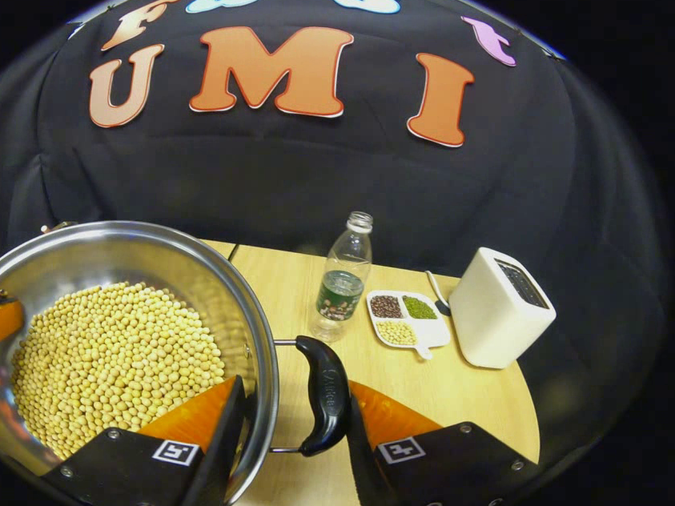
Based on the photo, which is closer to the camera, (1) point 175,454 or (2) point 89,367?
(1) point 175,454

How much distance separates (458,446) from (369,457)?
0.034 metres

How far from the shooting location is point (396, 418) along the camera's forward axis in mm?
94

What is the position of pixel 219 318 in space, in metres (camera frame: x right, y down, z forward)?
(-0.088, 0.055, 0.180)

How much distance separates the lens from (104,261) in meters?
0.181

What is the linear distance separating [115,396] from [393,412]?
0.611ft

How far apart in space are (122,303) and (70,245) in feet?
0.293

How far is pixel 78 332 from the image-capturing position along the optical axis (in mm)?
135

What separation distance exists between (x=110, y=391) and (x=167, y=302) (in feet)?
0.357

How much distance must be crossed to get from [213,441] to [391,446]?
66 millimetres

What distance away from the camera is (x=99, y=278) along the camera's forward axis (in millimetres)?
181

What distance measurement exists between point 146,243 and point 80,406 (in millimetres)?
171

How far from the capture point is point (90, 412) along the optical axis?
86mm

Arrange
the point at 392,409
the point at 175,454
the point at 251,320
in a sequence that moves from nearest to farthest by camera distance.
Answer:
the point at 175,454 → the point at 392,409 → the point at 251,320

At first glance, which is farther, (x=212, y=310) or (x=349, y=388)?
(x=212, y=310)

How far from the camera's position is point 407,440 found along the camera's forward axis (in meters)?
0.069

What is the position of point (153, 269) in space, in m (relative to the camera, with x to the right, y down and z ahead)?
(-0.166, 0.012, 0.198)

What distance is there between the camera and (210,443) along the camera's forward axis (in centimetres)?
6.3

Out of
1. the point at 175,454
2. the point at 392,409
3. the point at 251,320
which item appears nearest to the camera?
the point at 175,454

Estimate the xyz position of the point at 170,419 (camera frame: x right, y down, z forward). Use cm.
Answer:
(-6.7, 8.0, 7.3)

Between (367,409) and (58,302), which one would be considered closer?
(367,409)

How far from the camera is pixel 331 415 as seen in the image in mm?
104

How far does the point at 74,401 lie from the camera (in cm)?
8.4
